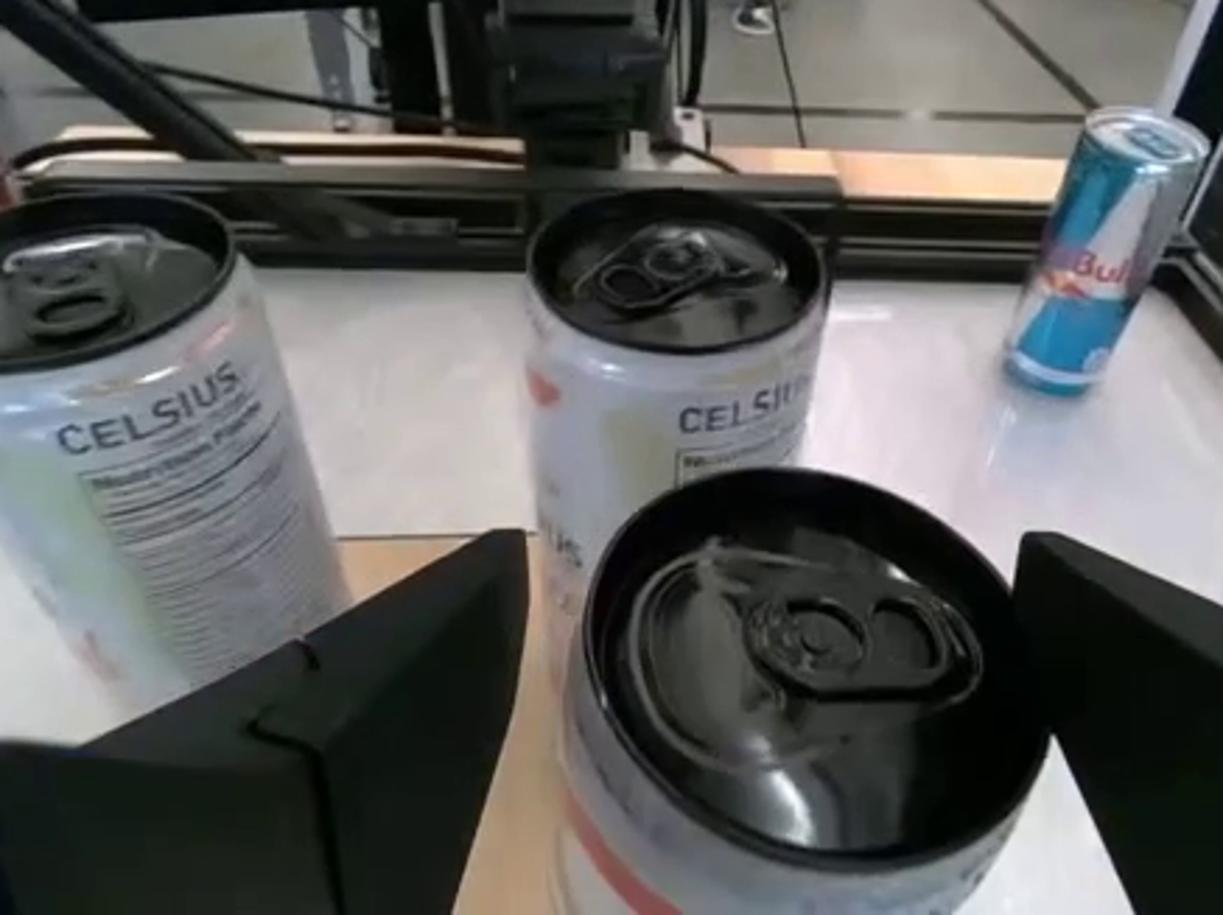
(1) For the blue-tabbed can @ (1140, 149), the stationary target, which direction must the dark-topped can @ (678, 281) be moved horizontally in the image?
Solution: right
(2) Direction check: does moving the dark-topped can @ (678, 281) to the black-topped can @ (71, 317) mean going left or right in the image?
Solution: left
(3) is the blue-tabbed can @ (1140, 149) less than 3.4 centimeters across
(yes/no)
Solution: no
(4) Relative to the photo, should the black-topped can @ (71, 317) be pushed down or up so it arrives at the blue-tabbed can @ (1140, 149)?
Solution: up
